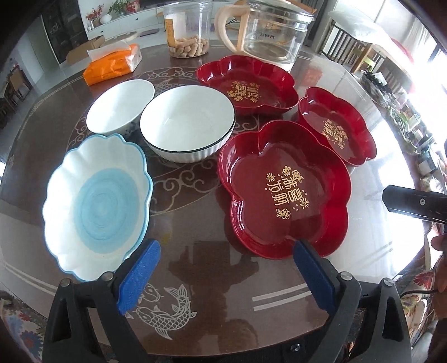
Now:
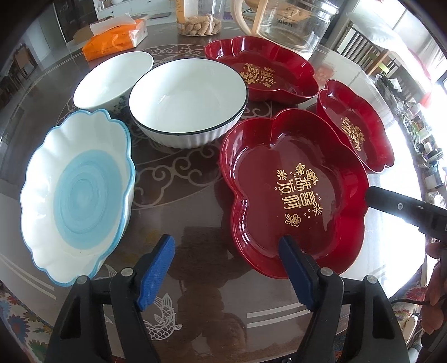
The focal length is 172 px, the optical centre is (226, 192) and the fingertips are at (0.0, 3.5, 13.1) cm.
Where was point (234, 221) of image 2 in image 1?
[233, 219]
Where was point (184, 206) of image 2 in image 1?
[191, 210]
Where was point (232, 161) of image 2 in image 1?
[228, 169]
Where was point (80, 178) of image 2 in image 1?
[99, 192]
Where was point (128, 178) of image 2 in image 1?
[147, 190]
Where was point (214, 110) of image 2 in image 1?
[209, 130]
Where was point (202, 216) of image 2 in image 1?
[207, 217]
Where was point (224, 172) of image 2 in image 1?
[222, 179]
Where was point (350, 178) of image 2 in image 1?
[331, 174]
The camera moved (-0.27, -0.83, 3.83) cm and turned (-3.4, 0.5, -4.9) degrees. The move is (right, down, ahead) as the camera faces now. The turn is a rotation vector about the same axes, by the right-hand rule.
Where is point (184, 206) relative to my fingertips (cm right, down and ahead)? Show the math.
Match in image 1: (191, 210)
Lens distortion: small
With the camera's turn undone = (191, 210) rotated by (3.4, -0.5, 4.9) degrees = (189, 197)
Shift in y = 197 - 206 = -9 px, too small to triangulate
Depth ≈ 16.6 cm
Right of the camera = (x - centre x) * depth / focal length = (184 - 226) * 16.6 / 172 = -4.1 cm
Down from the camera = (y - centre y) * depth / focal length = (206 - 192) * 16.6 / 172 = 1.4 cm
Offset = (right, down, depth) - fingertips = (-4.1, 1.4, 16.6) - (0.0, 3.5, 13.1) = (-4.1, -2.1, 3.5) cm
Would closing now pinch that exact spot? no
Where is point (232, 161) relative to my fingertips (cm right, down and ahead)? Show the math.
Match in image 1: (228, 169)
Lens distortion: small
With the camera's turn undone = (228, 169) rotated by (3.4, -0.5, 4.9) degrees = (229, 159)
Shift in x = 229 - 232 = -3 px, too small to triangulate
Depth ≈ 16.3 cm
Right of the camera = (x - centre x) * depth / focal length = (232 - 226) * 16.3 / 172 = 0.6 cm
Down from the camera = (y - centre y) * depth / focal length = (161 - 192) * 16.3 / 172 = -2.9 cm
Offset = (right, down, depth) - fingertips = (0.6, -2.9, 16.3) - (0.0, 3.5, 13.1) = (0.6, -6.4, 3.2) cm
Would closing now pinch that exact spot? no
